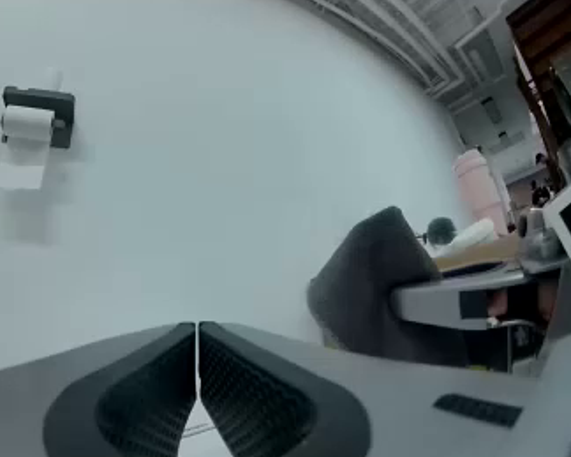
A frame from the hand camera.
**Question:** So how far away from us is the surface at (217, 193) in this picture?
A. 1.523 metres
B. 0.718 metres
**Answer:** B.

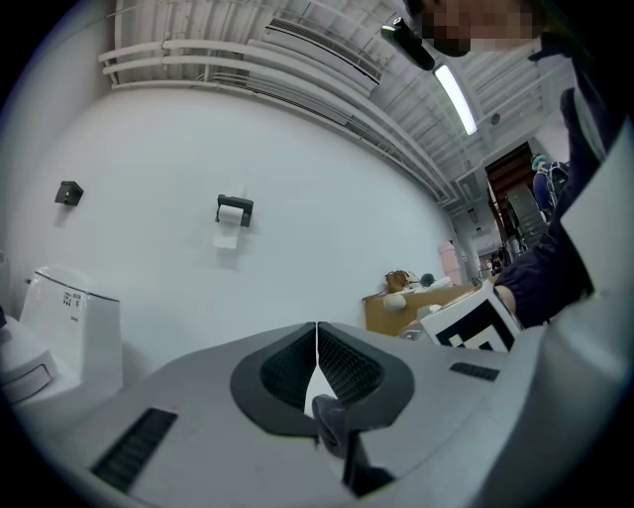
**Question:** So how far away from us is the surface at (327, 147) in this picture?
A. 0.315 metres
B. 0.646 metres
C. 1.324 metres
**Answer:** C.

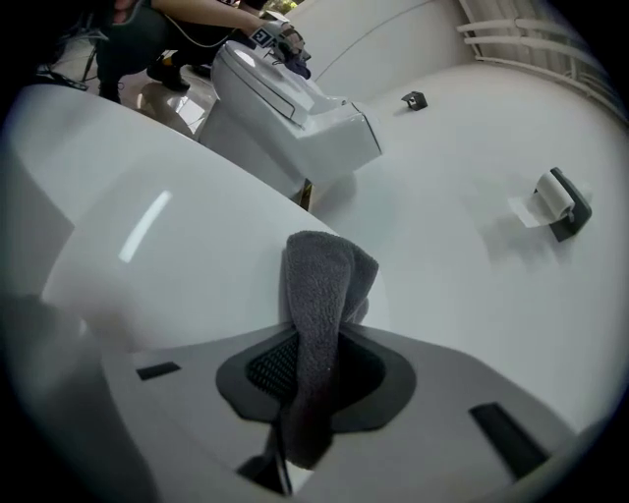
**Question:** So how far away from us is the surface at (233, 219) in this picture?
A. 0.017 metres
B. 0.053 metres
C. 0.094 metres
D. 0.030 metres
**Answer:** C.

